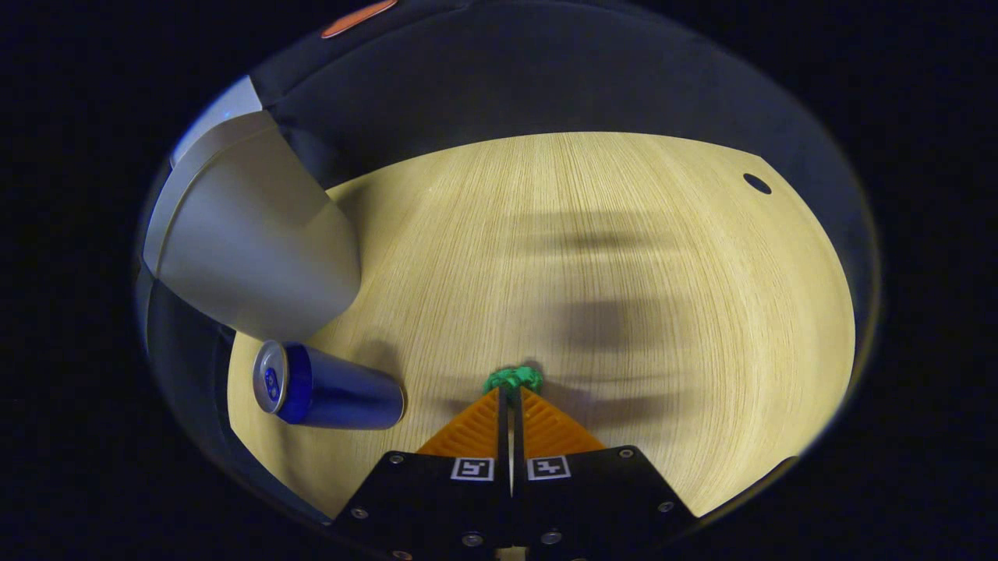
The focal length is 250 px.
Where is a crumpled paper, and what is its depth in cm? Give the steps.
Position in the image: (512, 379)
Opposite edges: (487, 379), (543, 379)
Apparent size = 543 - 487 = 56 px
Actual size ≈ 3.5 cm
Depth = focal length * actual size / apparent size = 250 * 3.5 / 56 = 15.6 cm
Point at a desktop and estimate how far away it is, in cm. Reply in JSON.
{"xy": [624, 257], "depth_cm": 18.3}
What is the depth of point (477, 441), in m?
0.084
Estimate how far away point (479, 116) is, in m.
0.244
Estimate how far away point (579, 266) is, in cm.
18.9
